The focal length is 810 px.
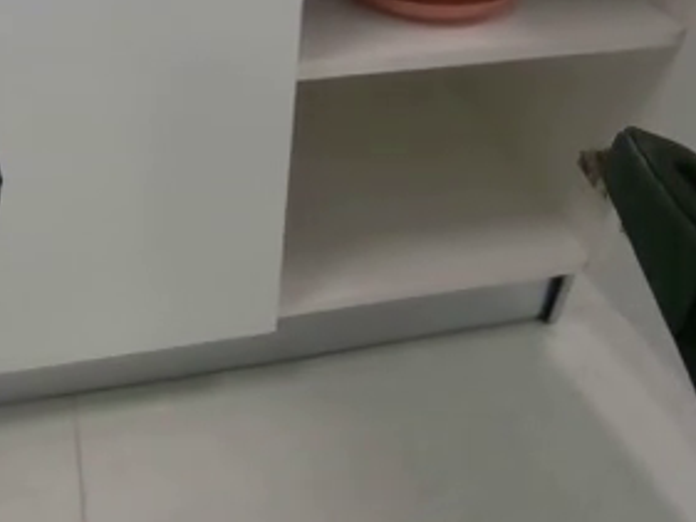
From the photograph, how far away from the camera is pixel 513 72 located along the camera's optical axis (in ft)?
3.193

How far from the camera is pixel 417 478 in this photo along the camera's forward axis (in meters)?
0.842

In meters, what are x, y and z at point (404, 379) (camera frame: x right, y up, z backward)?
(0.060, -0.130, -0.923)

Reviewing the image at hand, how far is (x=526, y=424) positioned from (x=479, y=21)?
0.431 m

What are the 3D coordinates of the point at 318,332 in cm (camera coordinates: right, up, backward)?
(-3.5, -7.9, -91.1)

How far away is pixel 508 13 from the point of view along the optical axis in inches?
29.65

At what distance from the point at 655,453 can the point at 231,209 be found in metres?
0.533

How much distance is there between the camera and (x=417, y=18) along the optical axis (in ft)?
2.354

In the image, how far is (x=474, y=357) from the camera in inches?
37.82

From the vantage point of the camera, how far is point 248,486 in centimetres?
80.6

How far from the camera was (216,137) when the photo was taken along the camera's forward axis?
632mm

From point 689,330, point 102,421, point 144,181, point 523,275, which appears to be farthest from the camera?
point 523,275

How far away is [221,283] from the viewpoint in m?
0.739

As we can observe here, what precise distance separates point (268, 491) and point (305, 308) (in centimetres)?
18.4

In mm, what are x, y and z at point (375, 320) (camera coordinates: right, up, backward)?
(28, -66, -930)

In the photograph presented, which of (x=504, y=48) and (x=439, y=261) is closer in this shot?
(x=504, y=48)

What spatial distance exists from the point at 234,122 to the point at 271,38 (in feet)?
0.245

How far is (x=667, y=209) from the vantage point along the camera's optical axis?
0.391ft

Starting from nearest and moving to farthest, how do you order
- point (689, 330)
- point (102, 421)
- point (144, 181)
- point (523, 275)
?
point (689, 330) < point (144, 181) < point (102, 421) < point (523, 275)

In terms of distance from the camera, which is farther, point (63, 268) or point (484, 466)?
point (484, 466)

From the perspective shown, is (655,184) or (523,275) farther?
(523,275)

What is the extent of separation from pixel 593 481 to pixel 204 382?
0.412m

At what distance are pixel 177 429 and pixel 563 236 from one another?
18.89 inches
